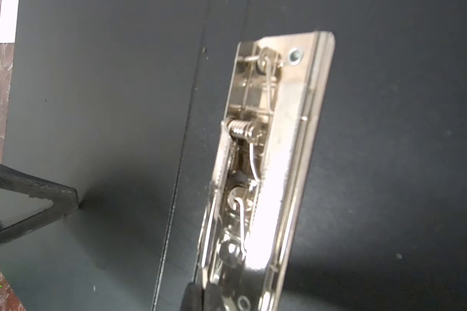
Along the viewing direction, how far away is the metal clip seen at [269, 124] in centimeters?
9
Q: Based on the wrist camera image, which vertical direction must the end effector shift to point directly at the metal clip seen at [269, 124]?
up
Sideways, where's the metal clip seen at [269, 124] compared to the fingertips in centimeters? Use signs: + is right.
3
